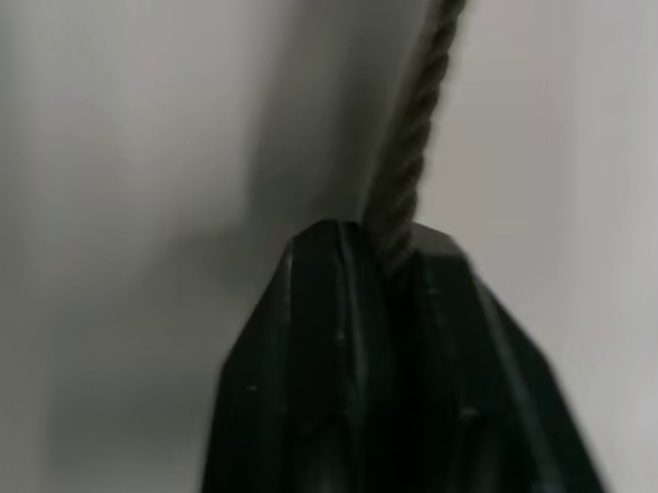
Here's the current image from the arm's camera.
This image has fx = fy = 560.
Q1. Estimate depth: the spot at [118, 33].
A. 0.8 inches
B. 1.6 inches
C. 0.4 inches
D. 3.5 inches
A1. D. 3.5 inches

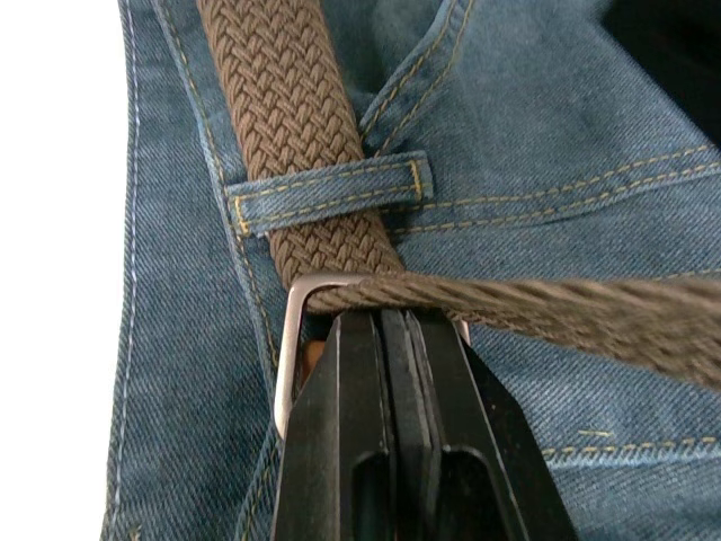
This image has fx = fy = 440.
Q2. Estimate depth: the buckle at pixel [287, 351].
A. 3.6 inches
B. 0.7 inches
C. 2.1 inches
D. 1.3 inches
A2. A. 3.6 inches

